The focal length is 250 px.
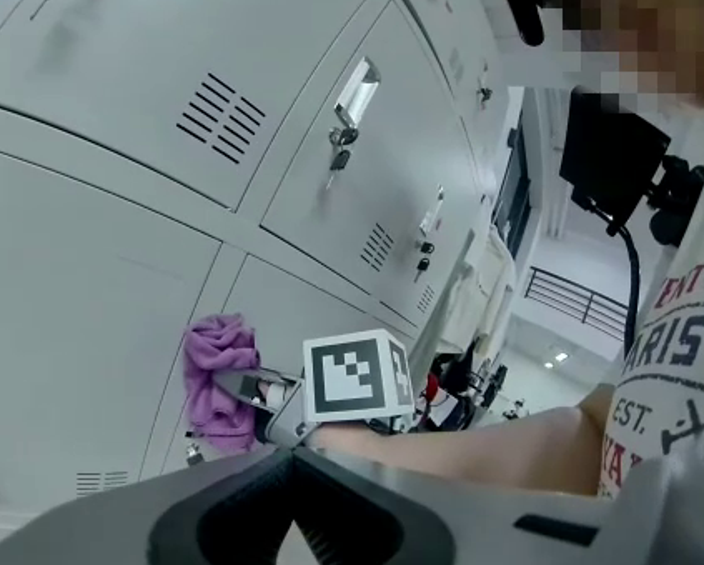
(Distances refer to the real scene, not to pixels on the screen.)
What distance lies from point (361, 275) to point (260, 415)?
26.5 cm

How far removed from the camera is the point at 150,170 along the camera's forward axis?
6.21 inches

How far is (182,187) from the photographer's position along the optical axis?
0.181m

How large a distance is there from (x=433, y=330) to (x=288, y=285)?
1.016 m

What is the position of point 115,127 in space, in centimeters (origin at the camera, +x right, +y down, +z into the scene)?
(-16.7, -12.9, 12.7)

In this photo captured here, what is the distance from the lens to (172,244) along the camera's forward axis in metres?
0.186

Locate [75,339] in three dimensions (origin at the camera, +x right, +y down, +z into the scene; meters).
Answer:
(-0.230, 0.039, 0.129)

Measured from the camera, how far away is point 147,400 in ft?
0.626

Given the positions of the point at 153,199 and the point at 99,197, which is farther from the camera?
the point at 153,199

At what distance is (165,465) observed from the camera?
0.220m

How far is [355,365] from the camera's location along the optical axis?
18.0 centimetres

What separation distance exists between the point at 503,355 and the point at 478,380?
1730mm

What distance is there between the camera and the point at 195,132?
6.99 inches

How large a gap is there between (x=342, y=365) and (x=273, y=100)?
259mm

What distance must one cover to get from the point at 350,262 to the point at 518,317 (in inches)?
256.67

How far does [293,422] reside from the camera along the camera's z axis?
0.165m

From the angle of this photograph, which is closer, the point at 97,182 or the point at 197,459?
the point at 97,182

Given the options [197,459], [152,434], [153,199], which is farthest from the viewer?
[197,459]

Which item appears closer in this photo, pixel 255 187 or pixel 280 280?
pixel 255 187

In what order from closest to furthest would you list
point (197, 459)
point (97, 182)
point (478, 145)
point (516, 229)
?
point (97, 182) < point (197, 459) < point (478, 145) < point (516, 229)

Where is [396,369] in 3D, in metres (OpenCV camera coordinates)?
(0.037, 0.066, 0.190)

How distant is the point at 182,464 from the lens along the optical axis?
0.788 ft

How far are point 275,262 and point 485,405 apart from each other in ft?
23.877
